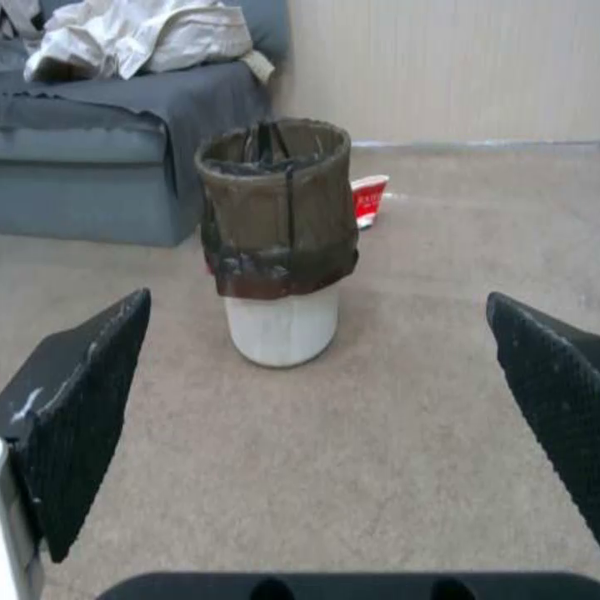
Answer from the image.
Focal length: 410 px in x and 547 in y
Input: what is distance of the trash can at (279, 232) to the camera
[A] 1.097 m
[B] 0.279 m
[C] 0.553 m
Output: [C]
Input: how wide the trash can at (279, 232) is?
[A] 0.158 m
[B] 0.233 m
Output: [B]
